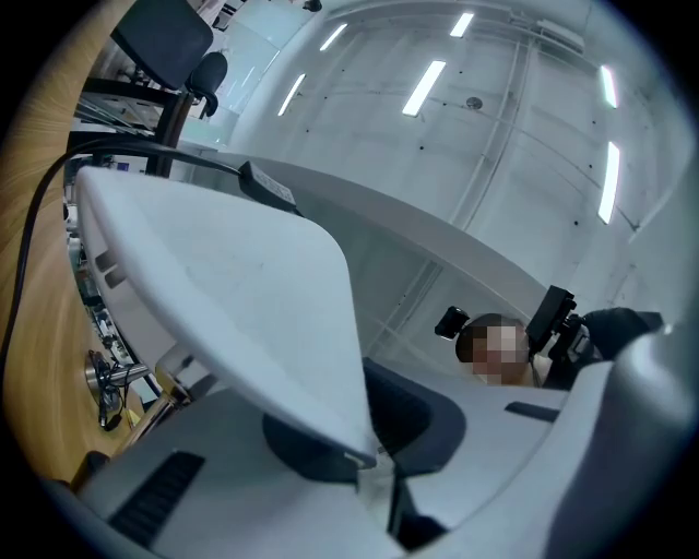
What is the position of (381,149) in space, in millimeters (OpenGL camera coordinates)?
(525, 2316, -2471)

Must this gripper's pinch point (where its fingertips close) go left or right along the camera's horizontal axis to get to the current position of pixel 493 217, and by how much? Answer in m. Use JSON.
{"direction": "right", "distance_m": 1.832}

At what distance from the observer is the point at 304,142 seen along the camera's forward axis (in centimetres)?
321.1

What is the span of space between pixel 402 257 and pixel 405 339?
1.301 metres

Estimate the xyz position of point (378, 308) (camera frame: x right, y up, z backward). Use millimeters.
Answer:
(435, -499, -2689)

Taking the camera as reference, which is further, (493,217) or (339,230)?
(339,230)

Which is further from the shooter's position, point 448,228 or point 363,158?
point 363,158

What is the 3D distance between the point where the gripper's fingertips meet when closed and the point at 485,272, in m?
1.137

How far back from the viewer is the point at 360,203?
1.269 metres

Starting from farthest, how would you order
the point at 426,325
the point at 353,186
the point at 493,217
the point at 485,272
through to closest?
the point at 426,325 > the point at 493,217 > the point at 353,186 > the point at 485,272

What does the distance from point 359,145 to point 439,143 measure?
4.771 feet

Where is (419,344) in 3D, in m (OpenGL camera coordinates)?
(1.062, -1.039, -2.381)

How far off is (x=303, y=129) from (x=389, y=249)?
3.804 meters

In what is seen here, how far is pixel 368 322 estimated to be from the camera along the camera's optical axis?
2802mm

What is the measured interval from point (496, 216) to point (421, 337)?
2.039 meters

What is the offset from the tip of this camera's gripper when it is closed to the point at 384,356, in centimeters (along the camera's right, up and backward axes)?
(56.5, -131.5, -258.7)

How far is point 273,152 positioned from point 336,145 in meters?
1.929

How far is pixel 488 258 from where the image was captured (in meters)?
0.857

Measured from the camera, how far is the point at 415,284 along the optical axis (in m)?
2.336

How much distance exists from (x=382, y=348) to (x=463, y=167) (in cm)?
318.4

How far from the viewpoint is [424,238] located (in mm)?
1056

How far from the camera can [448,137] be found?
6.262 ft

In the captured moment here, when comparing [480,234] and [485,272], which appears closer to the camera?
[485,272]

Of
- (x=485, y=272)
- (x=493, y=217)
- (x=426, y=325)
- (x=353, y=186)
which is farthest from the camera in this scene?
(x=426, y=325)

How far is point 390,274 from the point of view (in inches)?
99.71

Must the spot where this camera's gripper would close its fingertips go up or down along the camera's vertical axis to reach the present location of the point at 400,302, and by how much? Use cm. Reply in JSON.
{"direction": "down", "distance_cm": 32.7}

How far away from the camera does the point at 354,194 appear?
4.222 feet
